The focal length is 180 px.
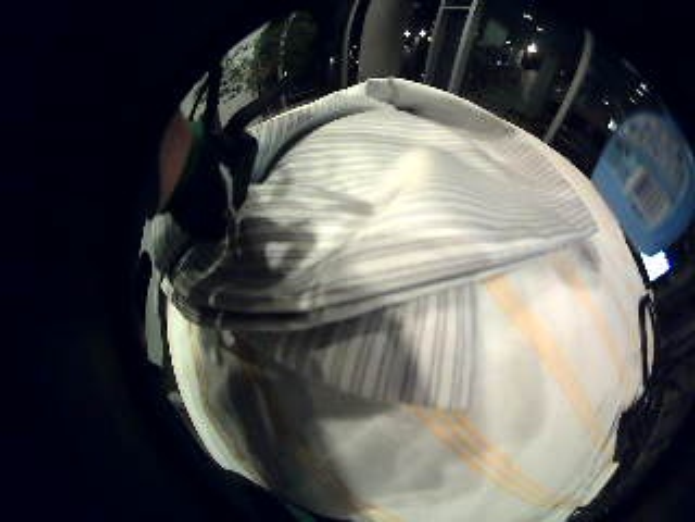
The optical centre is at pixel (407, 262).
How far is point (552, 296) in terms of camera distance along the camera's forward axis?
95 mm

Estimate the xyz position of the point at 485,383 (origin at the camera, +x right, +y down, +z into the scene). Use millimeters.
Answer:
(38, 59, 69)

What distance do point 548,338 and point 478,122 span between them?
0.206m

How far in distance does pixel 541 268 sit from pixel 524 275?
2.2 centimetres

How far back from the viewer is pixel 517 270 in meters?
0.102

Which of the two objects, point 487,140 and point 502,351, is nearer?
point 502,351

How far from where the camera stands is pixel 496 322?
0.085 meters

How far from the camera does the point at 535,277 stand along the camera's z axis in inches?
4.00

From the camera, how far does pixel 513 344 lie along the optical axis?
79 mm

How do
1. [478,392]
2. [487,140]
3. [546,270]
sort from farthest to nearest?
[487,140] → [546,270] → [478,392]

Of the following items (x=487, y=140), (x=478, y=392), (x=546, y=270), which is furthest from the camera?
(x=487, y=140)

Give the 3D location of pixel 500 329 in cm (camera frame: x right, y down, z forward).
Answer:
(5.0, 3.6, 8.4)

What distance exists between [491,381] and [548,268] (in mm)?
92

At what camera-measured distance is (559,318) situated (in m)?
0.087

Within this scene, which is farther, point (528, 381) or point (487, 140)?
point (487, 140)

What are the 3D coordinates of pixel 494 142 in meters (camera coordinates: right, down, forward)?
(0.088, -0.123, 0.139)

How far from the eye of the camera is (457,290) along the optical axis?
90mm

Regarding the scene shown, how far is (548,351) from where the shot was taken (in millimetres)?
77

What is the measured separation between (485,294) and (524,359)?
0.045m

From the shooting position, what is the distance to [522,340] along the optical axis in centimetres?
8.0

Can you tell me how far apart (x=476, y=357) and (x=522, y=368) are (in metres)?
0.031
